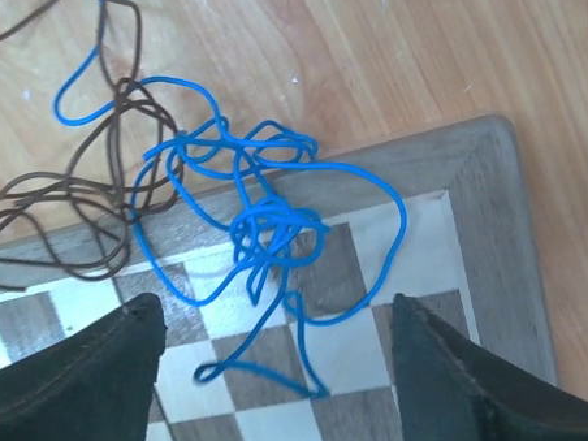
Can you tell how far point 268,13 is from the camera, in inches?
7.7
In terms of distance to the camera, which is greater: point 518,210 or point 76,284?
point 76,284
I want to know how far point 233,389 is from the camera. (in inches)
8.2
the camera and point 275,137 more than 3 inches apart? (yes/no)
Yes
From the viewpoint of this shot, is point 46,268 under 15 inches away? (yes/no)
Yes
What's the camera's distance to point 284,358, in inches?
7.9
